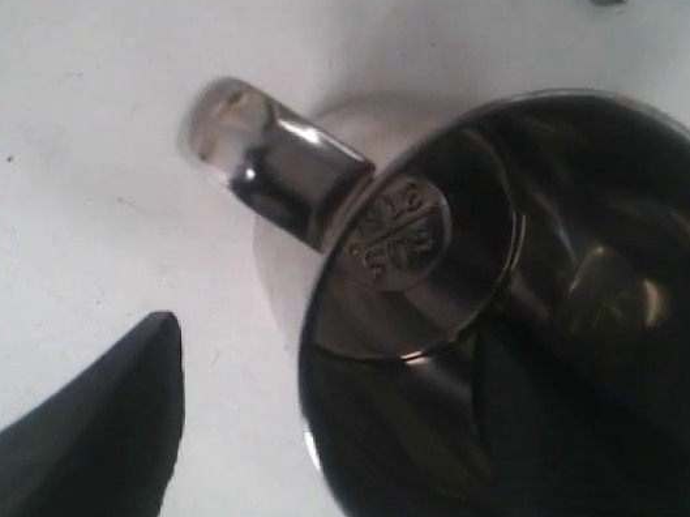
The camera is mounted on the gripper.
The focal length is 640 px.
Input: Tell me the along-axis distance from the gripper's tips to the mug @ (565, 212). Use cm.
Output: 5.0 cm
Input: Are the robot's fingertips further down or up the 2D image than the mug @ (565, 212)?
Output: down
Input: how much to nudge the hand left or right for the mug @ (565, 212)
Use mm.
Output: 60 mm to the right
